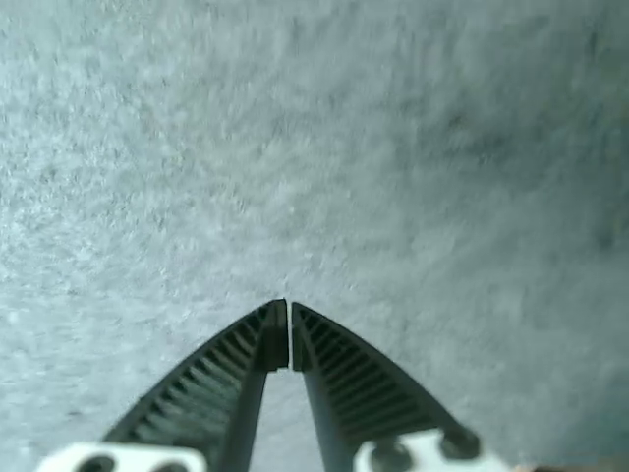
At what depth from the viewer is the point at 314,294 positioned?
243 mm

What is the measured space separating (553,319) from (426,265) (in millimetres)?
62

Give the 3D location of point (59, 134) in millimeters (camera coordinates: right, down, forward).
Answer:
(-161, -66, 285)

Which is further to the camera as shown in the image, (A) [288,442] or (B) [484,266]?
(A) [288,442]

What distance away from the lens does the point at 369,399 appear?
90 mm

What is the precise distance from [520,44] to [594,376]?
155mm

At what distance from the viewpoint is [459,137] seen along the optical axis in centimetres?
21.4

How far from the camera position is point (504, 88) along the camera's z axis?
20.5 centimetres

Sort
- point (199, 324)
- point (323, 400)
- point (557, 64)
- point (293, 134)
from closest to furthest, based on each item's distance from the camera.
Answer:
point (323, 400)
point (557, 64)
point (293, 134)
point (199, 324)

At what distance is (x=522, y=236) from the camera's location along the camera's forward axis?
209mm

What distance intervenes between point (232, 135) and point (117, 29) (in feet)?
0.32

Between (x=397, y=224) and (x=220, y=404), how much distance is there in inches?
6.16

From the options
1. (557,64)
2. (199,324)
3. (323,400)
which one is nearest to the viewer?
(323,400)

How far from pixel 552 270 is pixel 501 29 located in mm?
113

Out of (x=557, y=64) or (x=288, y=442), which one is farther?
(x=288, y=442)

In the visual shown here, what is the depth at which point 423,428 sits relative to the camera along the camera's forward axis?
0.08m

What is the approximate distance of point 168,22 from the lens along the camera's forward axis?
254 millimetres

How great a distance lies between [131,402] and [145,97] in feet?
0.63

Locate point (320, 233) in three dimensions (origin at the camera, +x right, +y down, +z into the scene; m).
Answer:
(0.005, -0.002, 0.239)

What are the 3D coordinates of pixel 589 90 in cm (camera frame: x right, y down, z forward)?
(12.2, -6.4, 19.5)

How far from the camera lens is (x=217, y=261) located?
0.849 ft

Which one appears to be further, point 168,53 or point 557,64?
point 168,53

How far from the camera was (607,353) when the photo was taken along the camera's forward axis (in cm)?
20.3
